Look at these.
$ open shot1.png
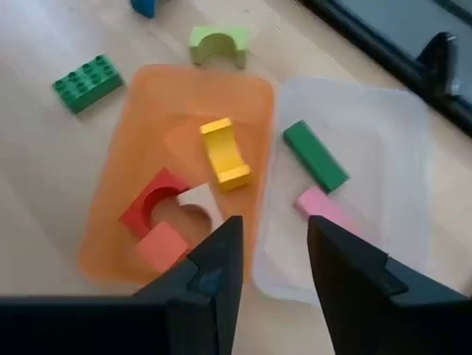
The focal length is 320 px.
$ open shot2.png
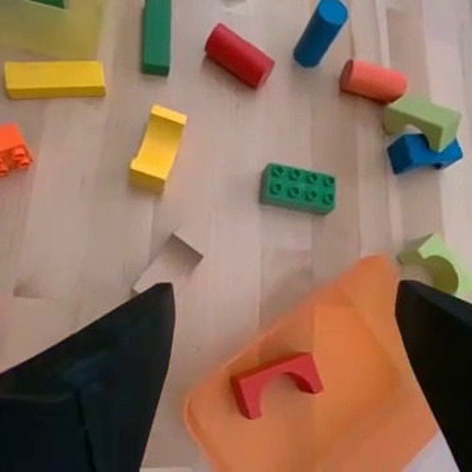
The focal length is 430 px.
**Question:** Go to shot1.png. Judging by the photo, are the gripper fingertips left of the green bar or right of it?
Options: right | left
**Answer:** left

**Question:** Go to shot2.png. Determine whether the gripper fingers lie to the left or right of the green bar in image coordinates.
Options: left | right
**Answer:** right

